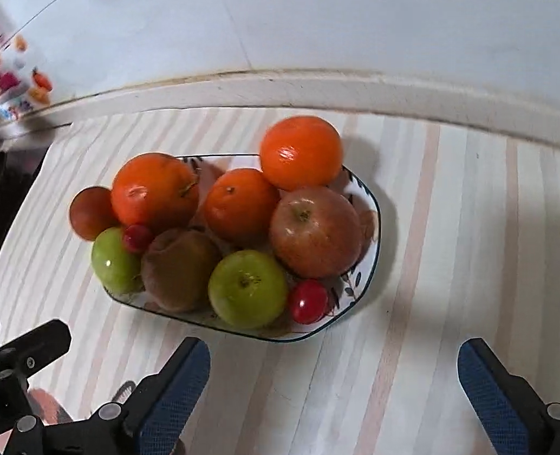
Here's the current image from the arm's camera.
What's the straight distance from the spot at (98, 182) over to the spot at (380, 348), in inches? About 15.7 inches.
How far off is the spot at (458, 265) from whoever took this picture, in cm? About 22.9 centimeters.
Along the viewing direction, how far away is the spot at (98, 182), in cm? About 40.8 centimeters.
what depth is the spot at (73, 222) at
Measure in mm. About 276 millimeters.
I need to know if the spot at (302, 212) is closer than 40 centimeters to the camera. Yes.
